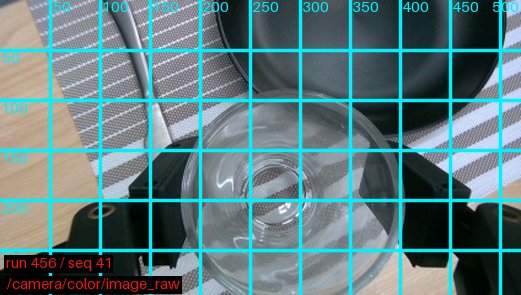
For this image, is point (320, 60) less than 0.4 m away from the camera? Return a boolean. true
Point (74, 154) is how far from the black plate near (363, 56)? 0.231 m
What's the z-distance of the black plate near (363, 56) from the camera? 0.206 m
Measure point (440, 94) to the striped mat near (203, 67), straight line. 0.176 m
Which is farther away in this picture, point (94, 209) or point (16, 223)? point (16, 223)
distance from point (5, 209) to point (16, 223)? 0.013 m
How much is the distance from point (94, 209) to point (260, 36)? 0.174 m
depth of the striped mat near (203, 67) 0.209 m
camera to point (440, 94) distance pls 0.188 m
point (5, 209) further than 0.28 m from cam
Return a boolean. false
